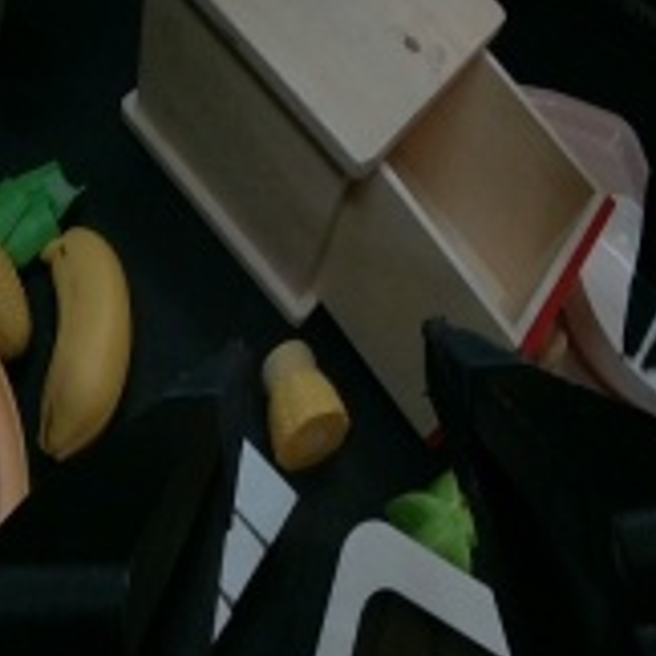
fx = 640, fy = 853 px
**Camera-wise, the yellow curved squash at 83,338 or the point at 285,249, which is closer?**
The yellow curved squash at 83,338.

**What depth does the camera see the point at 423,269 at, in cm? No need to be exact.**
29 cm.

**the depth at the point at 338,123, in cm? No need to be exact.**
27 cm.

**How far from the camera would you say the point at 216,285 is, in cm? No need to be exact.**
34 cm.

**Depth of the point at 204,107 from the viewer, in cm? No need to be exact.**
31 cm.

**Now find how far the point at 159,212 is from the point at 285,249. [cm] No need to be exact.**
7 cm.

